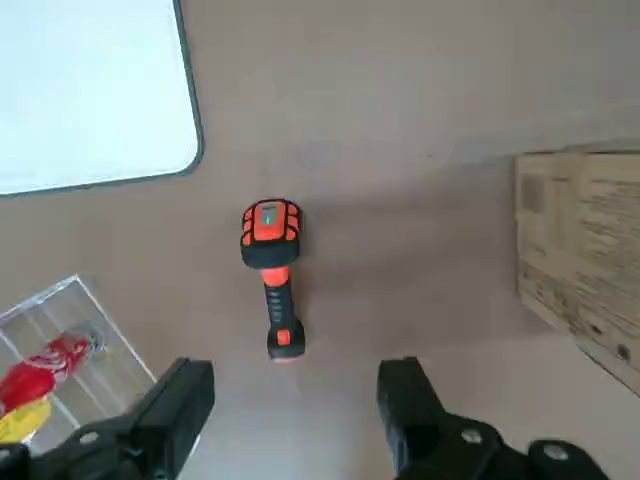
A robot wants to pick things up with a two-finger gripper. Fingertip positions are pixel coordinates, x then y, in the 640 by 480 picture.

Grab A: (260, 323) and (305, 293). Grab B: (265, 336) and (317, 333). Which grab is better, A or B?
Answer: A

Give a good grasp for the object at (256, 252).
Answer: [[258, 289], [301, 281]]

